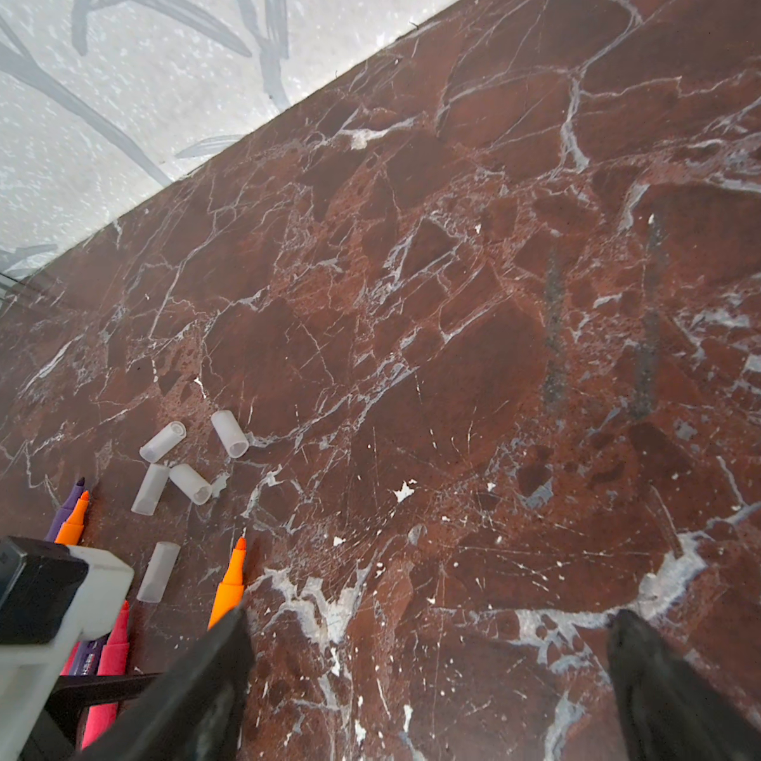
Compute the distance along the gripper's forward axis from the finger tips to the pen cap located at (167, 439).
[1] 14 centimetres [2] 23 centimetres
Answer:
[2]
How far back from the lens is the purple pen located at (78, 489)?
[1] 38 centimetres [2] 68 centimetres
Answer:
[1]
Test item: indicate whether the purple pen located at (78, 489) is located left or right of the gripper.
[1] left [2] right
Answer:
[1]
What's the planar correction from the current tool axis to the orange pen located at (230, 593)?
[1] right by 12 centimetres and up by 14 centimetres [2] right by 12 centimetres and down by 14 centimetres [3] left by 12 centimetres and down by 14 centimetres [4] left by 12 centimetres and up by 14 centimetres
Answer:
[3]
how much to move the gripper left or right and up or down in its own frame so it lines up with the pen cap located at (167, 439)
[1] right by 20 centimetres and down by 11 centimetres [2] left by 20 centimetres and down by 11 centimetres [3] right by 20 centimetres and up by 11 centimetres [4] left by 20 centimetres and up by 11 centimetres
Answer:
[2]
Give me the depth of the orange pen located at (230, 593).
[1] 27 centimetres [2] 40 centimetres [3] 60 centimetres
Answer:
[1]
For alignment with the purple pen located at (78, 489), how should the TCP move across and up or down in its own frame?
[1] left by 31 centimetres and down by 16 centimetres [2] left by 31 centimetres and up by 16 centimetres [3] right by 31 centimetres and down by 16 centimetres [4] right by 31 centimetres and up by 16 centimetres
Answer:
[1]
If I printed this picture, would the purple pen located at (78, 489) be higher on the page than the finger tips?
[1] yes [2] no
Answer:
[1]
